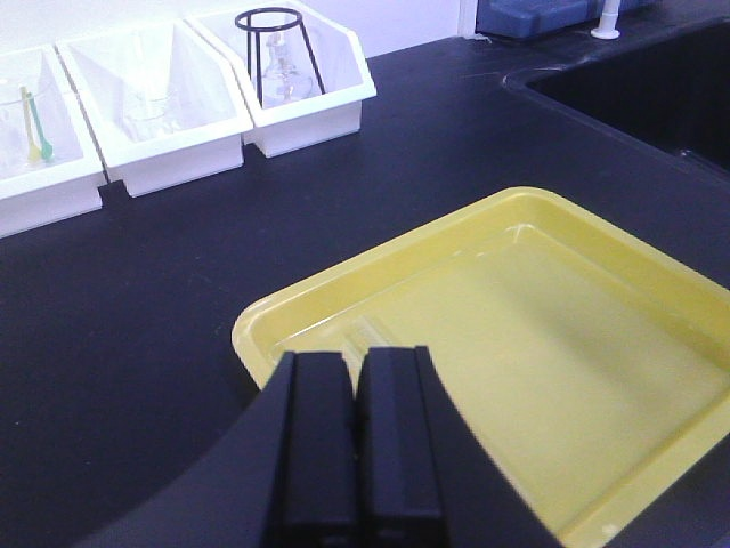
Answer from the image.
Of the spot at pixel (578, 372) and the spot at pixel (436, 379), the more distant from the viewpoint is the spot at pixel (578, 372).
Taking depth into account, the spot at pixel (92, 89) and the spot at pixel (394, 224) are 16.8 in apart.
The spot at pixel (229, 168) lies at roughly 25.7 in from the camera.
The camera is separated from the spot at pixel (139, 312) by 18.7 in.
The z-distance from the camera to the spot at pixel (165, 24) is 28.4 in.
